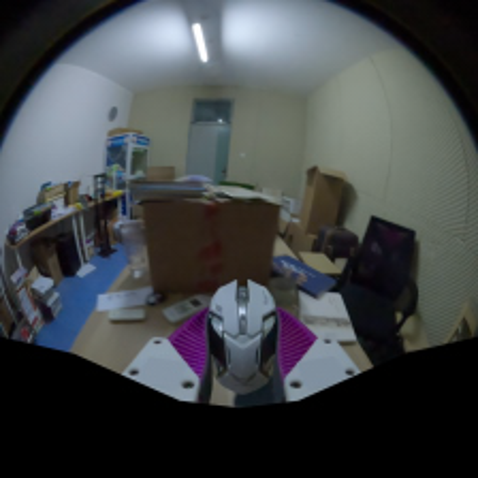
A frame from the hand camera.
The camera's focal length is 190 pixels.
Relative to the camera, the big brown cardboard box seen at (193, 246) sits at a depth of 53.9 cm.
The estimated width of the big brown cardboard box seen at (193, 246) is 38.8 cm.
